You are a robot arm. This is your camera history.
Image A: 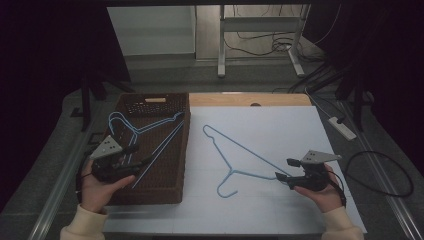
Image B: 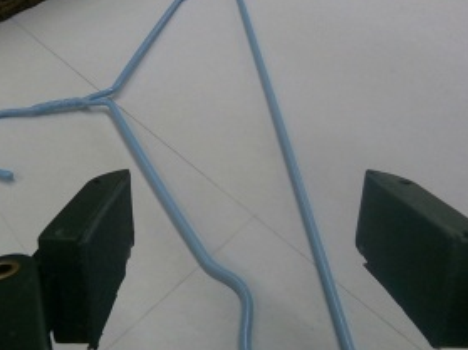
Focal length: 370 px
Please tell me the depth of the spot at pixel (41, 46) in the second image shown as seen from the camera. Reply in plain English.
Approximately 277 mm.
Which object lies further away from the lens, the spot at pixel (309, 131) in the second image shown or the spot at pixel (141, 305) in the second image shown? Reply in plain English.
The spot at pixel (309, 131) in the second image shown.
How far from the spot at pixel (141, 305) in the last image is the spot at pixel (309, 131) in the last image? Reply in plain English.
About 130 mm, straight-line.
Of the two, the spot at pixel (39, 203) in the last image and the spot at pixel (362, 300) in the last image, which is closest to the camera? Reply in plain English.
That would be the spot at pixel (362, 300) in the last image.
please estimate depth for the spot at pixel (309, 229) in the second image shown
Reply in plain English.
Approximately 173 mm.
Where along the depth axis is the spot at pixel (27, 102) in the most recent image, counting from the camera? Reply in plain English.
238 mm, roughly.
